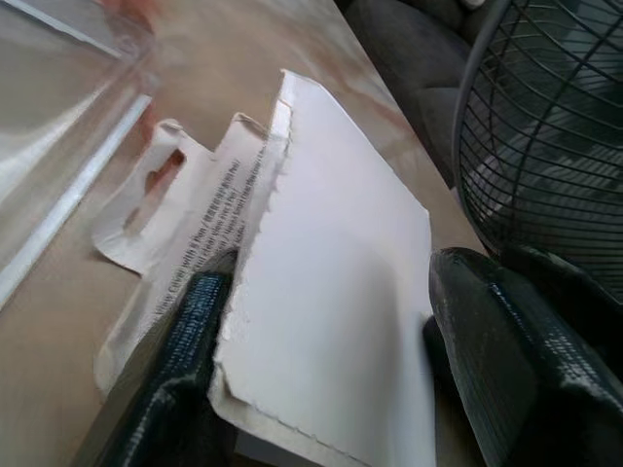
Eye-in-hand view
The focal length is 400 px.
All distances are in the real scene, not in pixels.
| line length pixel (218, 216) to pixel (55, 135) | 0.052 m |
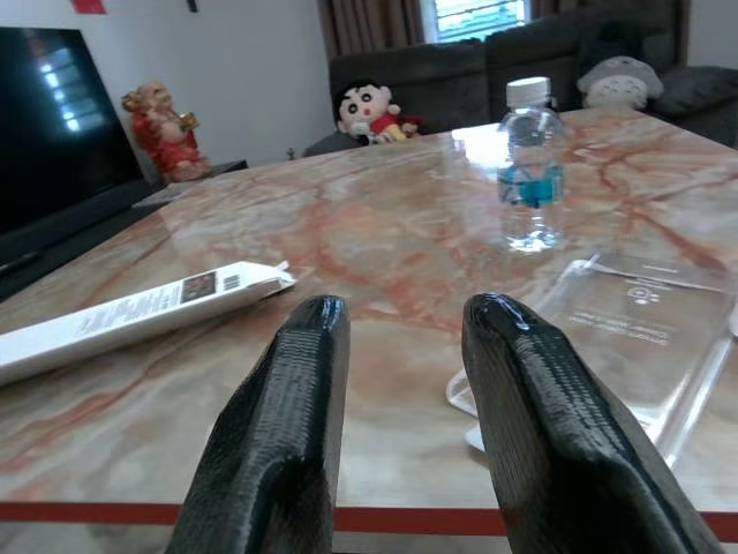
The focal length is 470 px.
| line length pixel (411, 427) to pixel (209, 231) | 0.510 m |
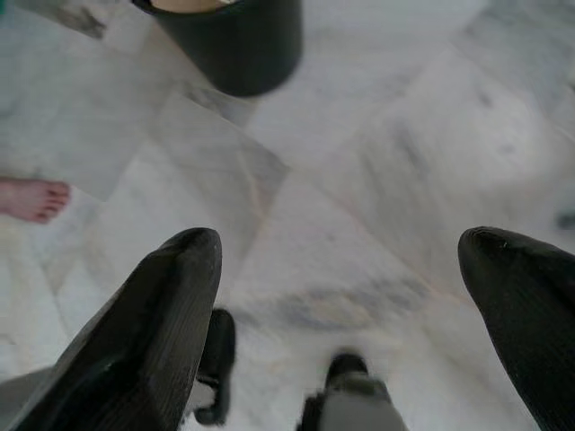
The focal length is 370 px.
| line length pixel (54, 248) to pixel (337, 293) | 0.608 m |
